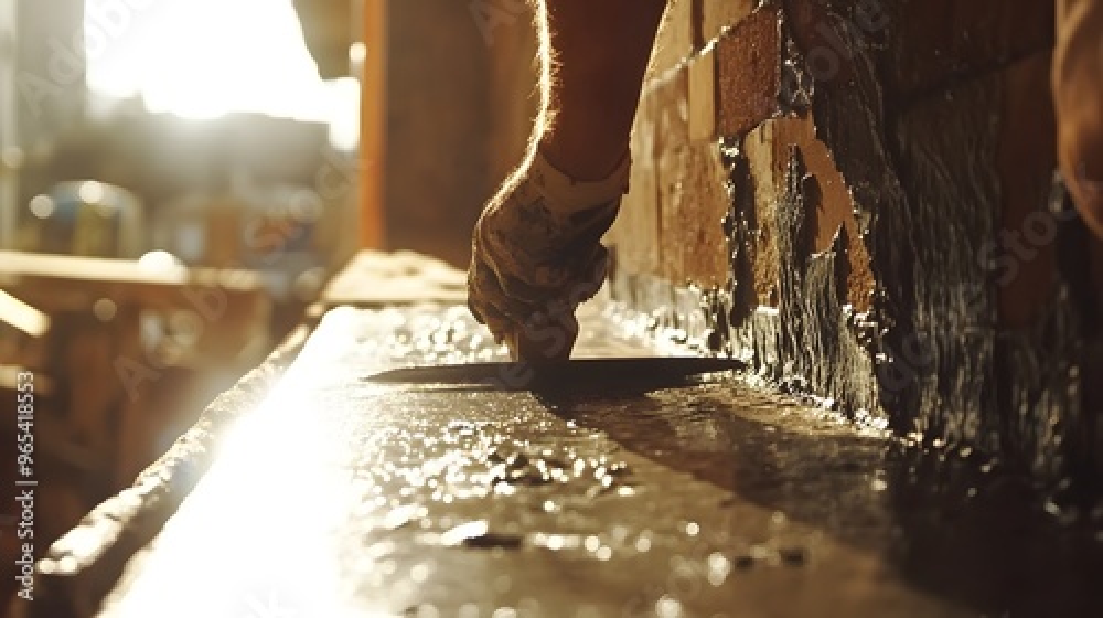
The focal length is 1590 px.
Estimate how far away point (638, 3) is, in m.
0.998
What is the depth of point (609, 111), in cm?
101.3
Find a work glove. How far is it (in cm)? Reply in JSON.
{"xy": [541, 257], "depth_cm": 104.9}
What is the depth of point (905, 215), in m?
0.893
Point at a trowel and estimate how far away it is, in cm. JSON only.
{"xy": [568, 371], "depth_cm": 110.8}
